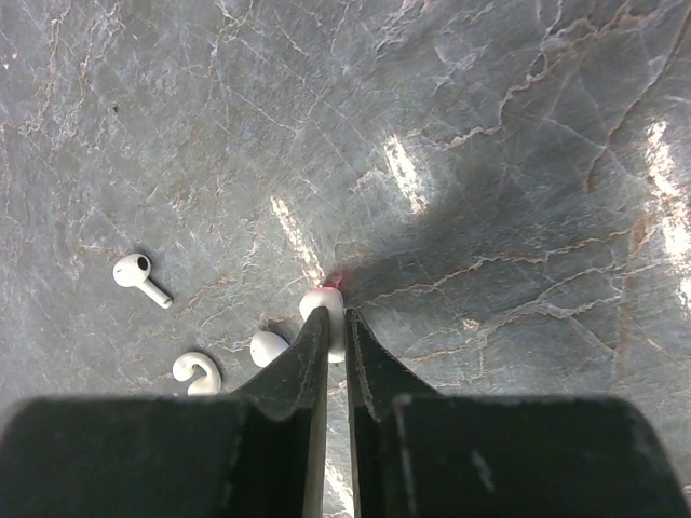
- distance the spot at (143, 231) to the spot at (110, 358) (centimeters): 12.2
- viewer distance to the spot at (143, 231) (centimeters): 20.2
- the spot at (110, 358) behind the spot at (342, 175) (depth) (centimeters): 13.7
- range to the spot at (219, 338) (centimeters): 20.9
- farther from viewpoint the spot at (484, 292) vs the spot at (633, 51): spot at (484, 292)
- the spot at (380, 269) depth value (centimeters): 14.8
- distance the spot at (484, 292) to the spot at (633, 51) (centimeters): 7.2
